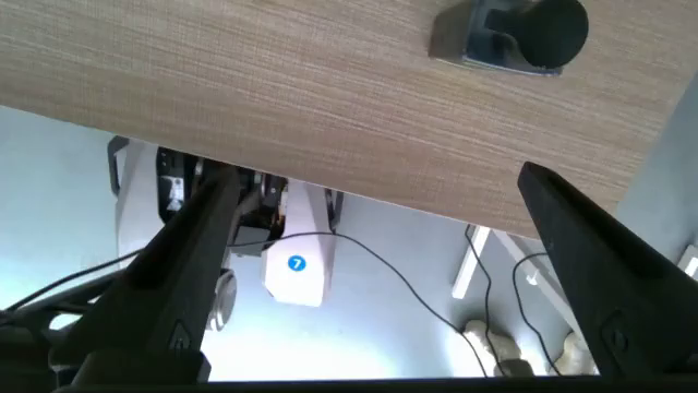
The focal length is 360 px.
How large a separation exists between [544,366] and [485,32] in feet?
4.902

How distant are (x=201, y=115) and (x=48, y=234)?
4.173 ft

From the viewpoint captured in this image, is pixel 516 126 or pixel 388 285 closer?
pixel 516 126

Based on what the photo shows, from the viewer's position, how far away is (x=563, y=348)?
128.2 centimetres

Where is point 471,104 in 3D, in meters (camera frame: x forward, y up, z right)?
(0.302, 0.078, 0.105)

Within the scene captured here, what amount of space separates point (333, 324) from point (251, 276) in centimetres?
34.0

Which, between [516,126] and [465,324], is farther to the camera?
[465,324]

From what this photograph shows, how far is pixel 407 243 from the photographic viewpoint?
1178 mm

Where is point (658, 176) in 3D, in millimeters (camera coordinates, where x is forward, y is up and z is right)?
(1081, 62, 948)

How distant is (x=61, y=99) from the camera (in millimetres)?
307

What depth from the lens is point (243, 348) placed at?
1329mm

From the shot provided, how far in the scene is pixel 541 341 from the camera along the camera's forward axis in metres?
1.268

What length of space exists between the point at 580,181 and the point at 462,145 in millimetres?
120

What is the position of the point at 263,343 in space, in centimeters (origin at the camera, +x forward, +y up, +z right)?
(132.0, -54.5, -31.4)

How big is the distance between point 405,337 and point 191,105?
1203mm

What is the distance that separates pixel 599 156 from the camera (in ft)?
1.049

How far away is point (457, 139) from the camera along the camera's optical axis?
31.4 centimetres

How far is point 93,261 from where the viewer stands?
1223 mm

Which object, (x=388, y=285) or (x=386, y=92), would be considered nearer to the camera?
(x=386, y=92)

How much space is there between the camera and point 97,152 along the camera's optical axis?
1.093m

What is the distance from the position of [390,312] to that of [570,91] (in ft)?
3.571
